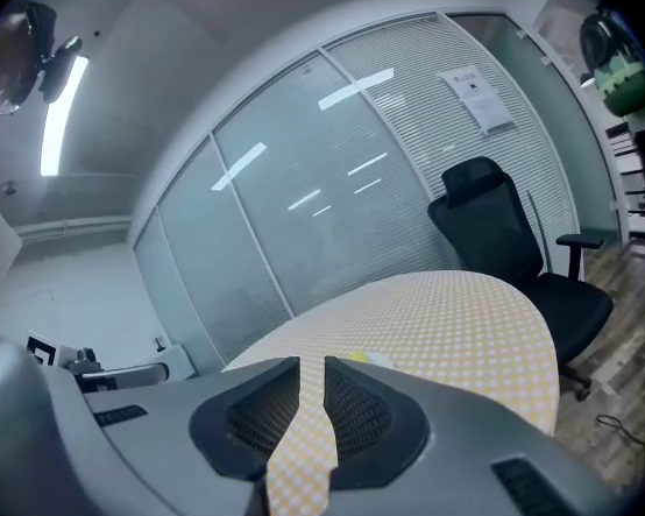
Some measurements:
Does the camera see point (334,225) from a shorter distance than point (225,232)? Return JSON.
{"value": true}
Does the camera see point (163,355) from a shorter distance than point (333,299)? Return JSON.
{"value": false}
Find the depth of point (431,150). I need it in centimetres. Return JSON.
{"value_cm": 83.0}
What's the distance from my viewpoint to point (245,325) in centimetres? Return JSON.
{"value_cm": 133.7}
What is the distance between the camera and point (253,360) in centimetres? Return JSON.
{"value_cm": 57.4}
